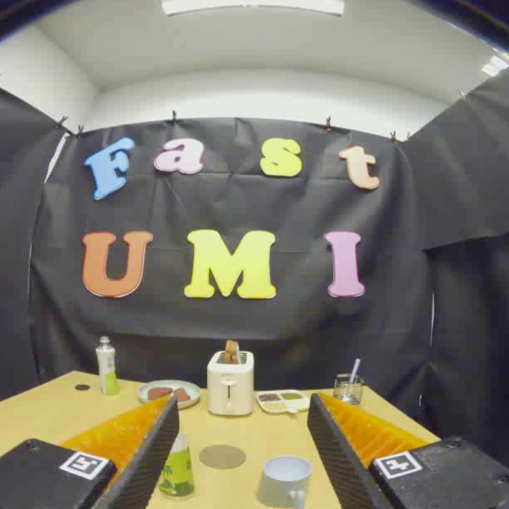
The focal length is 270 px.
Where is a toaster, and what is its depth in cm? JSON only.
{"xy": [231, 384], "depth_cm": 64.8}
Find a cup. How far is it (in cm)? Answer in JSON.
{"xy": [286, 480], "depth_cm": 26.9}
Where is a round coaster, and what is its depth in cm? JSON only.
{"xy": [220, 457], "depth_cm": 43.1}
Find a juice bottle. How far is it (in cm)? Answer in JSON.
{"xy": [176, 470], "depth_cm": 26.5}
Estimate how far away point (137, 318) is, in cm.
96.5
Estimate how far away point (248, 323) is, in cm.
99.3
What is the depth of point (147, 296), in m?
0.981
